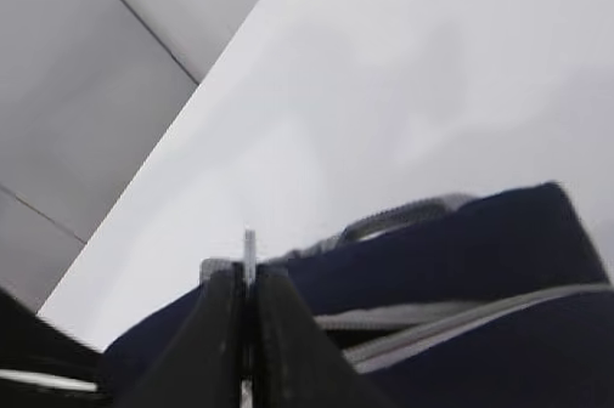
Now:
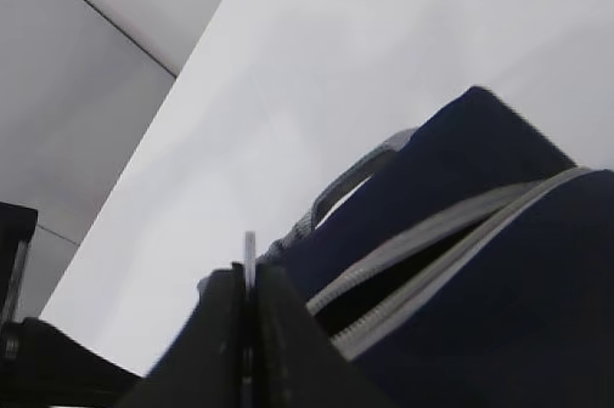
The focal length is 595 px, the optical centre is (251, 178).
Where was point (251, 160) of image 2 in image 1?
[281, 163]
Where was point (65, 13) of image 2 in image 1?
[92, 6]
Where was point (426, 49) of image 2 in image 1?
[469, 66]
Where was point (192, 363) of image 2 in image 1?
on the gripper
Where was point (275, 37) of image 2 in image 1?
[311, 44]
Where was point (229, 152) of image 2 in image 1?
[259, 153]
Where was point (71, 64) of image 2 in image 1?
[94, 57]
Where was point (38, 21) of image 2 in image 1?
[66, 11]
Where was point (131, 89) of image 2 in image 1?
[150, 87]
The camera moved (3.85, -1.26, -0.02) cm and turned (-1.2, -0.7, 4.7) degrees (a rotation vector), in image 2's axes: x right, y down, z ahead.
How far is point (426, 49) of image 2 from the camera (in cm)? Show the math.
Same point in image 1: (469, 66)
Lens distortion: small
Without the rotation = (469, 66) rotated by (1.2, 0.7, -4.7) degrees = (468, 35)
Parallax in x = 468 - 426 = 42 px
Pixels from centre = 468 - 251 = 217 px
Depth = (focal length × move right - pixels from centre × move ahead) / parallax = (595 × 3.85 - 217 × (-0.02)) / 42 = (2290.75 - (-4.34)) / 42 = 2295.09 / 42 = 54.6 cm
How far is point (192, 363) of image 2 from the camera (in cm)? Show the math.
Same point in image 1: it moves with the camera, so can't triangulate
Depth ≈ 8.2 cm
